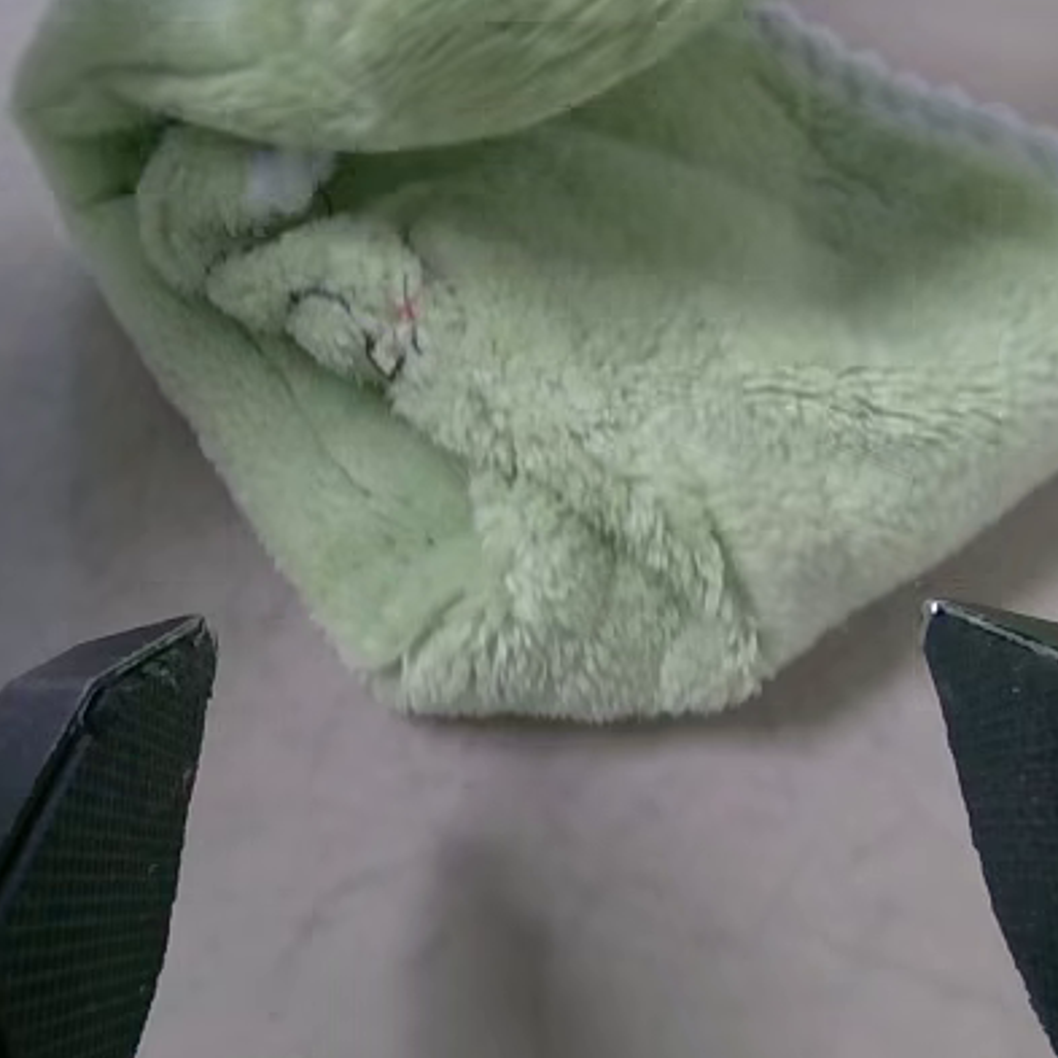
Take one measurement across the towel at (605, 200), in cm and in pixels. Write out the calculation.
Actual span ≈ 11.6 cm
Edges: (222, 473), (834, 38)
Apparent span = √((834 - 222)² + (473 - 38)²) = 751 px
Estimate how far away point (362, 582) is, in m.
0.143
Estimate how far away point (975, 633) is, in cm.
9.3
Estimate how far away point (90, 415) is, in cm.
16.7
